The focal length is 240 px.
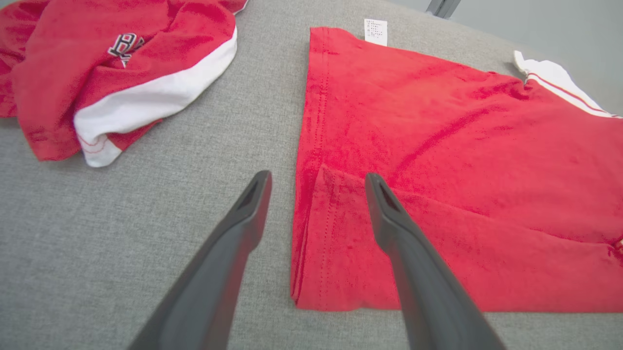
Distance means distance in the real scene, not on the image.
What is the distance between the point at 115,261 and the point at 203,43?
0.177m

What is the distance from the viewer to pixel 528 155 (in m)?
0.219

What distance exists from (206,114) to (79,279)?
12.8 cm

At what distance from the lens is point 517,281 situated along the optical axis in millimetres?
161

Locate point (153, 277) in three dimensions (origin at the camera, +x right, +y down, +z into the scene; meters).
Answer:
(-0.091, 0.064, 0.133)

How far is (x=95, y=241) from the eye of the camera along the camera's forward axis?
134 mm

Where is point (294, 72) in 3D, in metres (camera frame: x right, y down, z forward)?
(-0.015, -0.088, 0.219)

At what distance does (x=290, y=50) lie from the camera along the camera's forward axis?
235 millimetres

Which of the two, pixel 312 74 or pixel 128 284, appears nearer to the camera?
pixel 128 284

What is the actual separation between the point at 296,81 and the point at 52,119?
0.167 meters

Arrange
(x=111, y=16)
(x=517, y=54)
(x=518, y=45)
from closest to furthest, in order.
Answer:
(x=111, y=16), (x=517, y=54), (x=518, y=45)

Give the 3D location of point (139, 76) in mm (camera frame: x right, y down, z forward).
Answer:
(-109, -58, 147)

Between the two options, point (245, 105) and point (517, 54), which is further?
point (517, 54)

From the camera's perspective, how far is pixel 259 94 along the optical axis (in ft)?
0.653

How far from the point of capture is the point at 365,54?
233 mm

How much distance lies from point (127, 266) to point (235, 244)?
11.0 cm

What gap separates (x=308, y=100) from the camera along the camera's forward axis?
0.629 ft

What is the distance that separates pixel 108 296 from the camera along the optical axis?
12.6 cm

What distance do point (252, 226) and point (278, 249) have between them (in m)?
0.076

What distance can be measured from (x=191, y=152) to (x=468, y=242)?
0.205m

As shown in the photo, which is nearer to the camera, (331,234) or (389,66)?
(331,234)

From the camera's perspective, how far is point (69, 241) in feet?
0.431

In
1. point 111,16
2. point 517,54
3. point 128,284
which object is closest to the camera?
point 128,284
